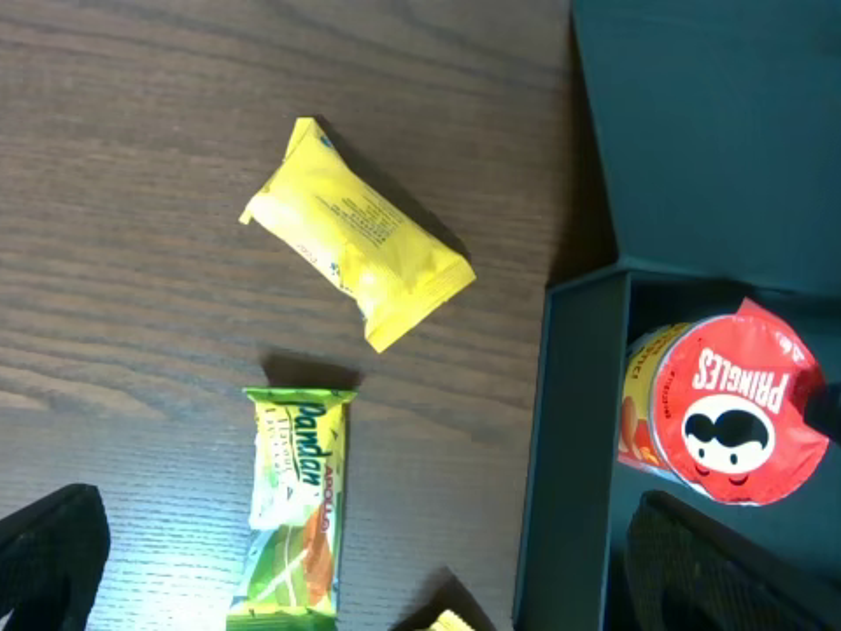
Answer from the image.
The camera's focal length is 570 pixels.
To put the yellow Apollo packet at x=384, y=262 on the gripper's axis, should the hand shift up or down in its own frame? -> down
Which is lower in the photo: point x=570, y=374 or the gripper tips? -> the gripper tips
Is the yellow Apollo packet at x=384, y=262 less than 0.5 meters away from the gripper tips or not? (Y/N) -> Y
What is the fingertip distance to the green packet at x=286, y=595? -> 20.4 centimeters
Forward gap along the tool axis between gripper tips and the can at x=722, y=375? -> 11.0 centimeters
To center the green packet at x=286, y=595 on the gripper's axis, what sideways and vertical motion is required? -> left: 3.6 centimeters, down: 16.6 centimeters
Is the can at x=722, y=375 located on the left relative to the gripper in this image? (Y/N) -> N
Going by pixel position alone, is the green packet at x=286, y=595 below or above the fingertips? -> below
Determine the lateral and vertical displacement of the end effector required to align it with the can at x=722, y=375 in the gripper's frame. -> right: 13.5 centimeters, down: 4.1 centimeters
